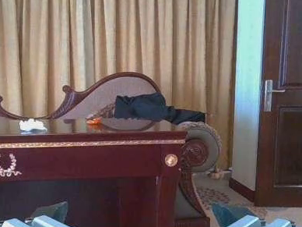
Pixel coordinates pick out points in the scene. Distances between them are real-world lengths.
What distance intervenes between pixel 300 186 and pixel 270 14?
52.18 inches

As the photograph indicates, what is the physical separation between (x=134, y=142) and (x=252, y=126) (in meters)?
1.768

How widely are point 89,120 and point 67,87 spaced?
50.98 inches

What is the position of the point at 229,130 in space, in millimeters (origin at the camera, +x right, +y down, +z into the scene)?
(833, 188, 3319)

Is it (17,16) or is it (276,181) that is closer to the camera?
(276,181)

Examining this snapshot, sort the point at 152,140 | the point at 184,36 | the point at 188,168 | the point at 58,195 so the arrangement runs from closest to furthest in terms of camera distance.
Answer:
1. the point at 152,140
2. the point at 58,195
3. the point at 188,168
4. the point at 184,36

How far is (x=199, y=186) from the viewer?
2.869m

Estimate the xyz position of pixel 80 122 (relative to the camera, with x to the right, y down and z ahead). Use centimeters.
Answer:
(-28.4, 3.5, 120.8)

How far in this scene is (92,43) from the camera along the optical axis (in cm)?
299.5

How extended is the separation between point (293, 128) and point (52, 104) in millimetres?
2147

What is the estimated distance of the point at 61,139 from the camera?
935mm

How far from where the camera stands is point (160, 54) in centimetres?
311.7

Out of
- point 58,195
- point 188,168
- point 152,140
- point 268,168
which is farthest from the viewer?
point 268,168

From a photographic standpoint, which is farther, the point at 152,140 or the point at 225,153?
the point at 225,153

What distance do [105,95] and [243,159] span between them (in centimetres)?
131.0

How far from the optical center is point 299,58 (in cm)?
234.4

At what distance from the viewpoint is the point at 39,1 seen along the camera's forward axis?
2.846 meters

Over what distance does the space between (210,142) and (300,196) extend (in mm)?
1134

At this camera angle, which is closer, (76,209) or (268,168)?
(76,209)

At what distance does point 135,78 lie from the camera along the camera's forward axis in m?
2.544

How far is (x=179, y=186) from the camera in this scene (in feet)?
5.778

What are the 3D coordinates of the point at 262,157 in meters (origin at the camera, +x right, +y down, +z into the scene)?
(0.858, 0.348, 2.407)

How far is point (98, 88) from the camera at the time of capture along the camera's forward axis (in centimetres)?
250.4
